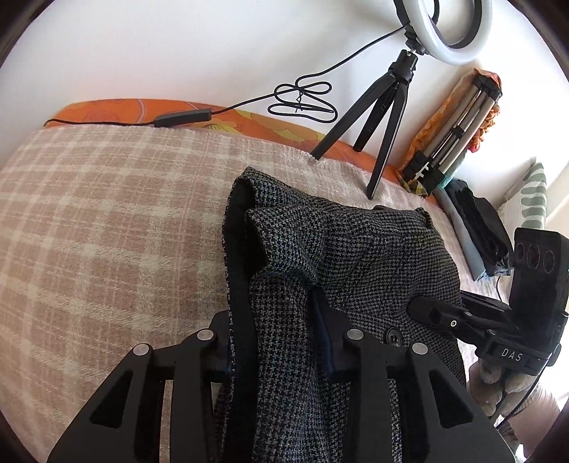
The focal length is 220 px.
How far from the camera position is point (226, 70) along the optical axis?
0.232 metres

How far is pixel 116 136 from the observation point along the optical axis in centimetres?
17.6

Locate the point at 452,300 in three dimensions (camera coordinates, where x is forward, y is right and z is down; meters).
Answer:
(0.125, 0.134, 0.049)

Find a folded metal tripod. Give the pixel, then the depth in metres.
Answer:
[452, 139], 0.278 metres

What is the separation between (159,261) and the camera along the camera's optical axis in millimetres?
132

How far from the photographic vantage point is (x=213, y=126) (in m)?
0.239

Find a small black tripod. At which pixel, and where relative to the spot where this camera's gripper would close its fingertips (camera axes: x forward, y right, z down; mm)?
(392,131), offset (93, 139, -163)

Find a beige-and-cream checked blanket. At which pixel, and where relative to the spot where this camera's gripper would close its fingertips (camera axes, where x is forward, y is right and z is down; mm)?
(106, 221), offset (-1, -133, -46)

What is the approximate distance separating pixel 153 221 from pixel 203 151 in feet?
0.321

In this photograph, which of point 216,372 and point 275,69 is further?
point 275,69

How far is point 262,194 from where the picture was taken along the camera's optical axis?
0.114 metres

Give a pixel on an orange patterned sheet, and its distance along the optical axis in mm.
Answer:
(227, 118), 262 mm

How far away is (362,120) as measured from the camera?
30.3cm

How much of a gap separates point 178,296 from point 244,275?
0.058m

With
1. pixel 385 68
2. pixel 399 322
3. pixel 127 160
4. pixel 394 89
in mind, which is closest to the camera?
pixel 399 322

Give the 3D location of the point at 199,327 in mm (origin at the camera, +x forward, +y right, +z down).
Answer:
(119, -49, 56)

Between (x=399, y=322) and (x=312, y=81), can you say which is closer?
(x=399, y=322)

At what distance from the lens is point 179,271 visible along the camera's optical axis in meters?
0.134

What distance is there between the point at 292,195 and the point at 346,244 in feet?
0.137

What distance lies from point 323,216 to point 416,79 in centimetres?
34.0

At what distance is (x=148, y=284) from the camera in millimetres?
121

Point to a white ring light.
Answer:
(452,32)
